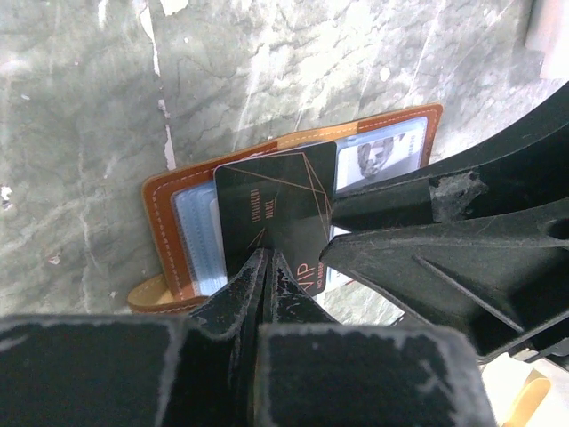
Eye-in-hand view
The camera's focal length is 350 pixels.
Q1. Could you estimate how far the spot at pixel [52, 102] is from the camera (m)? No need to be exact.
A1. 0.09 metres

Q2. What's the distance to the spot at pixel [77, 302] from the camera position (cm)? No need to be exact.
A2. 12 centimetres

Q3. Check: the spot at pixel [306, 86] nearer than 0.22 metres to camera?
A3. yes

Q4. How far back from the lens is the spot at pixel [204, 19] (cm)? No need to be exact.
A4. 11 centimetres

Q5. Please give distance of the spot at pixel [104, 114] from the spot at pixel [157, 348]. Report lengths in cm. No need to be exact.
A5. 9 centimetres

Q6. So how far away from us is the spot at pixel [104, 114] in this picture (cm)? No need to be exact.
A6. 10 centimetres

